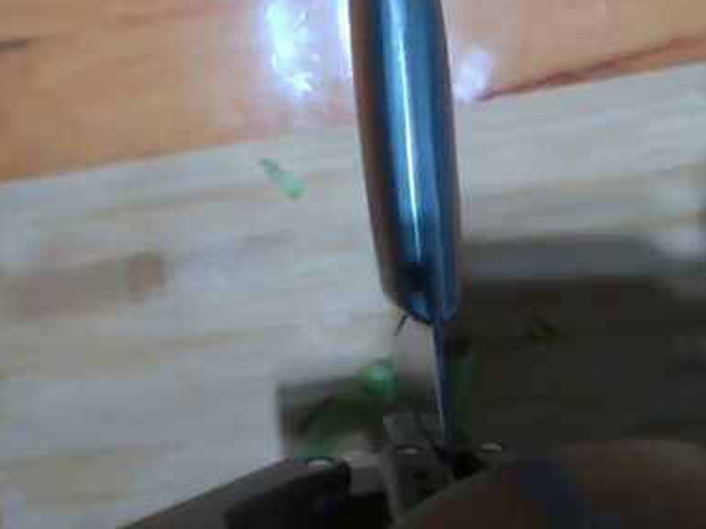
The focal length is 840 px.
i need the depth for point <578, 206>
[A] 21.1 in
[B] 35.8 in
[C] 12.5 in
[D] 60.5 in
[C]
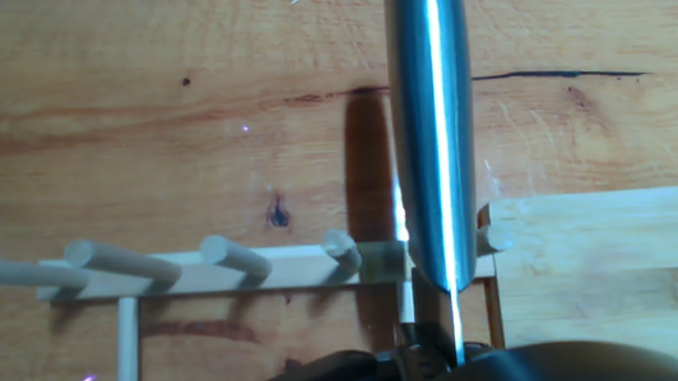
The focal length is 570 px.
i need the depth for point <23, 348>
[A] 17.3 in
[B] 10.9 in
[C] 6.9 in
[B]
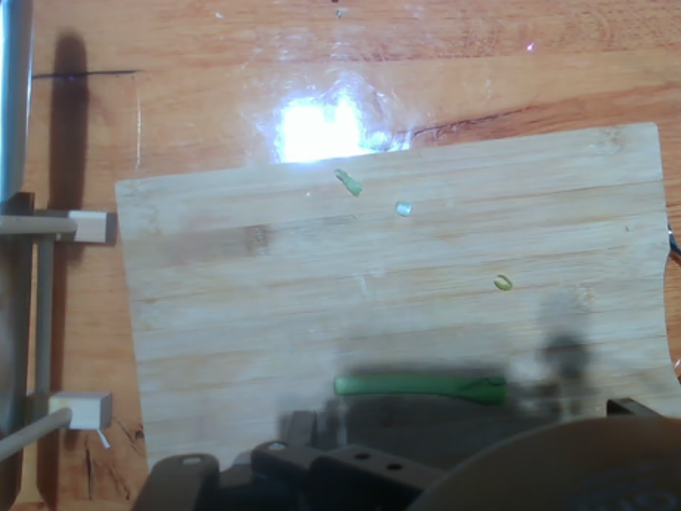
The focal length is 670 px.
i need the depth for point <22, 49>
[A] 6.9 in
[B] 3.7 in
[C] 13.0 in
[C]
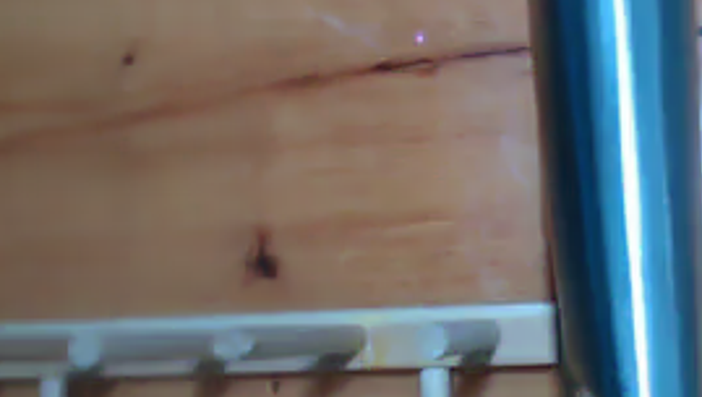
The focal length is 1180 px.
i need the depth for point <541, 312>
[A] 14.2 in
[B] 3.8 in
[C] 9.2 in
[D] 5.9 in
[A]
